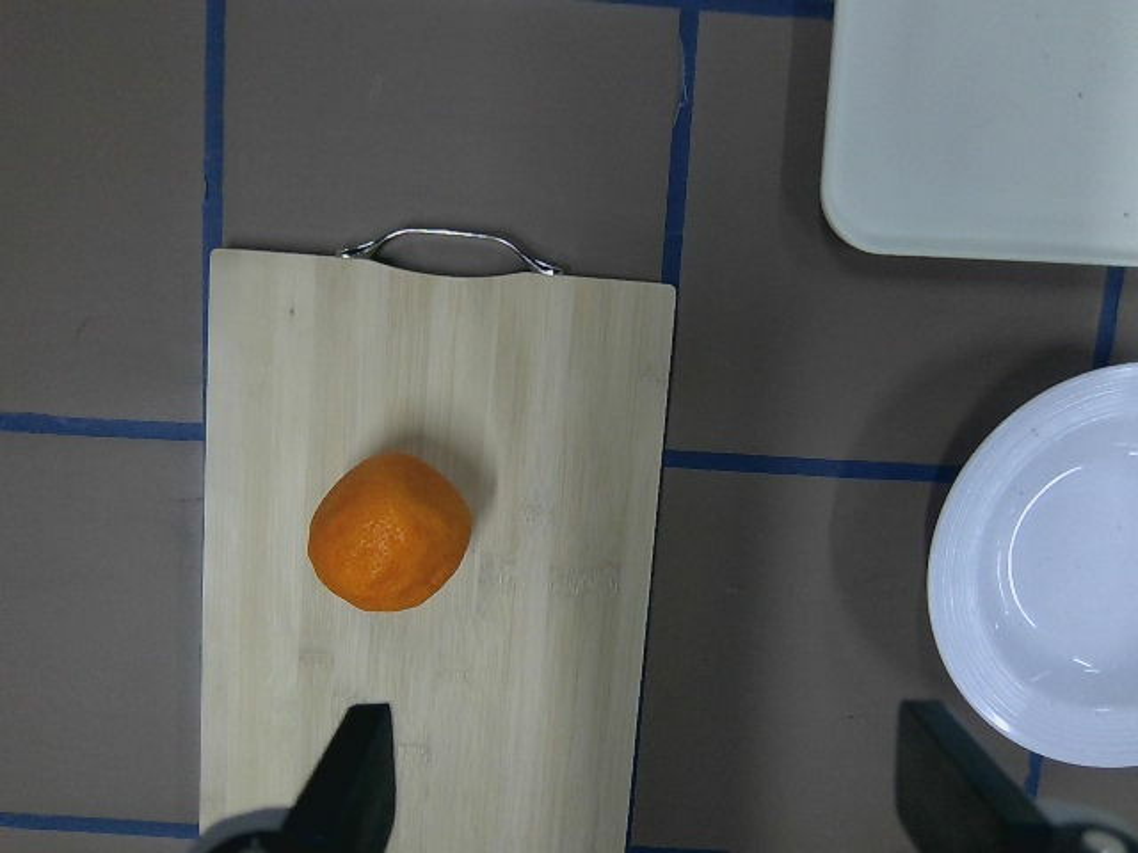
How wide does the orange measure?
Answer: 7.6 centimeters
